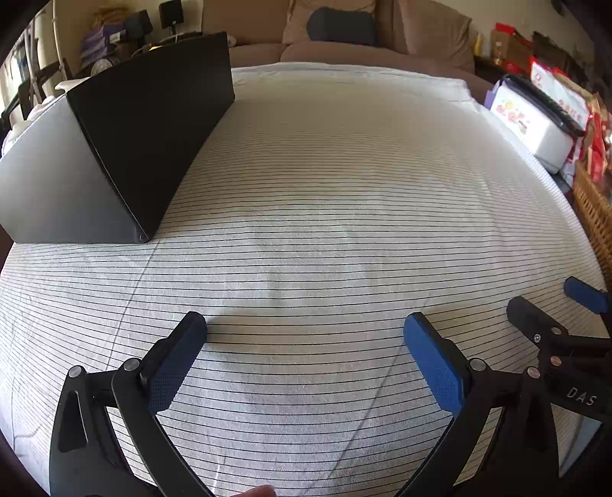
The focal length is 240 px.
- what is distance of the table at x=325, y=191 to the camera
In cm, please. No need to be exact. Return JSON.
- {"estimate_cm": 17}
- From where the camera stands, is point x=417, y=362 or point x=397, y=337 closer? Return JSON.
- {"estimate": "point x=417, y=362"}
- Is the separation between point x=279, y=440 and the camera under 15 centimeters? Return JSON.
- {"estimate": true}
- What's the z-distance of the black box at x=115, y=153 from the camera in cm? No need to be exact. Return JSON.
- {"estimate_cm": 9}
